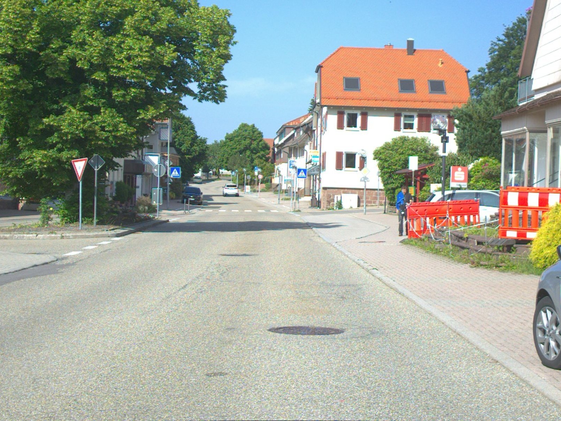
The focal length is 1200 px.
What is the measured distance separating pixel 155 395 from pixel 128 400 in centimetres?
25

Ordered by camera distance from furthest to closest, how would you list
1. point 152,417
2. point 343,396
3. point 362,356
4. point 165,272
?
point 165,272, point 362,356, point 343,396, point 152,417

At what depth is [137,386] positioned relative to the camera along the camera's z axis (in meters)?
9.34

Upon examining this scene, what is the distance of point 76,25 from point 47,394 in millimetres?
32511

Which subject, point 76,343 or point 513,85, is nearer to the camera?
point 76,343

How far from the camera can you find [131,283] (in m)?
19.4

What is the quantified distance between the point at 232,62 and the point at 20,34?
762 cm

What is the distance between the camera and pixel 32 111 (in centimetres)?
4178

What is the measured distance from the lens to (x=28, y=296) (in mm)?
17027

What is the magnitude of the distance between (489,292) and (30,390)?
10.1 metres

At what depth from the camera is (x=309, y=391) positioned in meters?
9.19

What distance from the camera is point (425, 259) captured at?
25589mm

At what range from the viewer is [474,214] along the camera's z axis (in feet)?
110

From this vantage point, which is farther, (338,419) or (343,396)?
(343,396)

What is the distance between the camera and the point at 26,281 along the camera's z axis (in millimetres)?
19711

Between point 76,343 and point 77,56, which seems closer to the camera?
point 76,343

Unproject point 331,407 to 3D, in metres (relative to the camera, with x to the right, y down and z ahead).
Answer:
(0.36, 1.39, 8.55)

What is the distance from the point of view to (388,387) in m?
9.42

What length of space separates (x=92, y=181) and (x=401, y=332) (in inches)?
1239

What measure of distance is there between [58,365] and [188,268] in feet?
42.2

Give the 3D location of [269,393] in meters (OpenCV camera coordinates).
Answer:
(-0.09, 1.37, 9.05)

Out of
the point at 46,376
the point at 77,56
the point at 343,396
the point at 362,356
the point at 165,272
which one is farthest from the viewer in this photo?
the point at 77,56

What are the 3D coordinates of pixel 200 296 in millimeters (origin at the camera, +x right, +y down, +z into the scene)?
(-1148, 1219, 17186)
